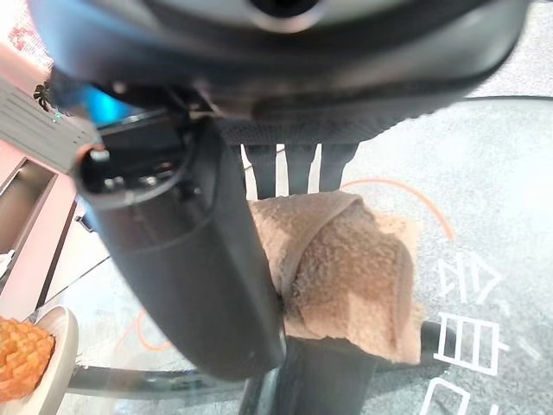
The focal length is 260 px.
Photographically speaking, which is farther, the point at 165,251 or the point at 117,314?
the point at 117,314

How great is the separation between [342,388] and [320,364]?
0.015 meters

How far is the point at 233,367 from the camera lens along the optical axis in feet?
0.282

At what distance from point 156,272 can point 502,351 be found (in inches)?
5.48

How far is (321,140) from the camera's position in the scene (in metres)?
0.075

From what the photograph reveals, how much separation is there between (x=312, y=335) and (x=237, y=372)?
0.092 feet

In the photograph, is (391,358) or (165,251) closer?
(165,251)

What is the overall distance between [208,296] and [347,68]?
0.200 ft

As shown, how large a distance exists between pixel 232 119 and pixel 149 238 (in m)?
0.032

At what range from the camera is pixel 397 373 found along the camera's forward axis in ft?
0.407

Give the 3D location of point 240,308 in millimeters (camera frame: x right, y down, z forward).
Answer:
(-10, 27, 75)

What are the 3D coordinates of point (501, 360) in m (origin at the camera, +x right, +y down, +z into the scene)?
(0.094, 0.061, 0.108)

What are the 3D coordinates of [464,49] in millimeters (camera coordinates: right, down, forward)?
(33, -29, 45)

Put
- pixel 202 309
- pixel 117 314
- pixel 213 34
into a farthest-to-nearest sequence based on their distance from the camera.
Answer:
pixel 117 314
pixel 202 309
pixel 213 34

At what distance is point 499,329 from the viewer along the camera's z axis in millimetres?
113

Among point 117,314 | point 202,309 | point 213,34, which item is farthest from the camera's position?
point 117,314

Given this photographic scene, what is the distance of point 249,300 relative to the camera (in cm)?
7.6

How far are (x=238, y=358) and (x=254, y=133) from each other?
0.070 m

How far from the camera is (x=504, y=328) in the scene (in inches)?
4.38

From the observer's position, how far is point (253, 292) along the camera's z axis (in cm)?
7.6

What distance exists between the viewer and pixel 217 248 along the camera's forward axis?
63 mm

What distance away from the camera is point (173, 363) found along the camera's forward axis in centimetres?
22.9
